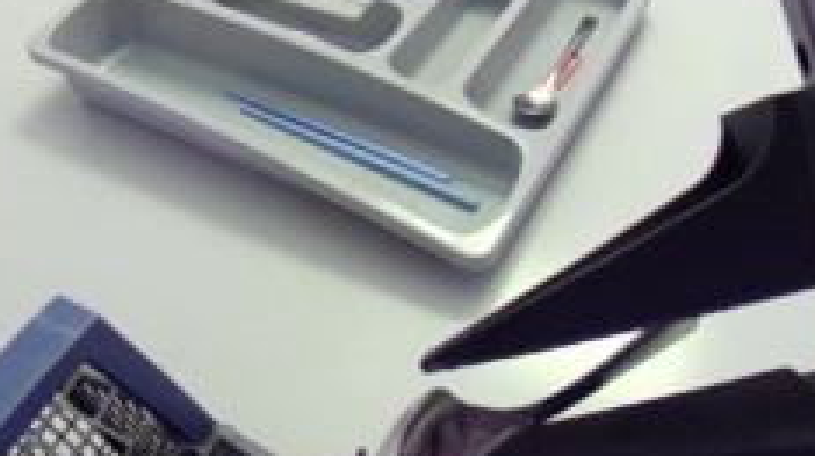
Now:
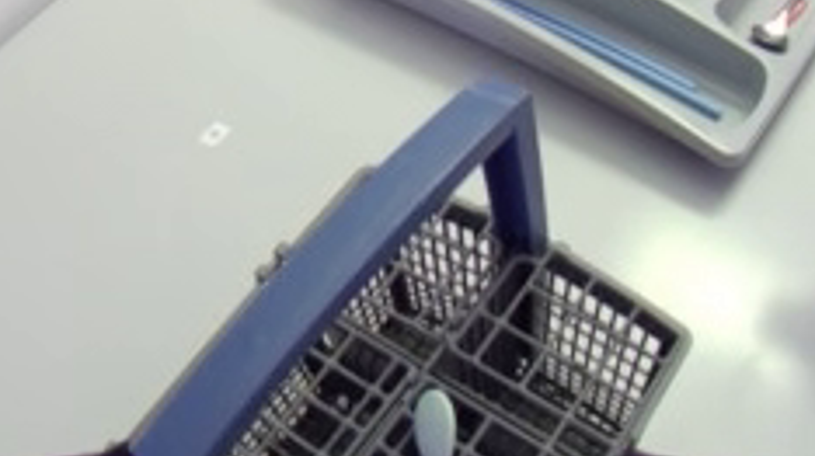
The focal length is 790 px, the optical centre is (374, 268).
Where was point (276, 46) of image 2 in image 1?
[27, 182]
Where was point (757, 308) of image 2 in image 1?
hidden
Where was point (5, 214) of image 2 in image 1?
out of view
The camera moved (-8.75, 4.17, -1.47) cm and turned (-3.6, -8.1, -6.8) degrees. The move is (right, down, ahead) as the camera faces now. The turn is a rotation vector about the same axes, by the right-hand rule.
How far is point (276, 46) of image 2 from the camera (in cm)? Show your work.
Match in image 1: (27, 182)
Lens distortion: too large to triangulate
Depth: about 54.8 cm
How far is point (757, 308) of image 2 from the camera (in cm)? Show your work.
Match in image 1: hidden, so can't triangulate
Depth: about 38.6 cm
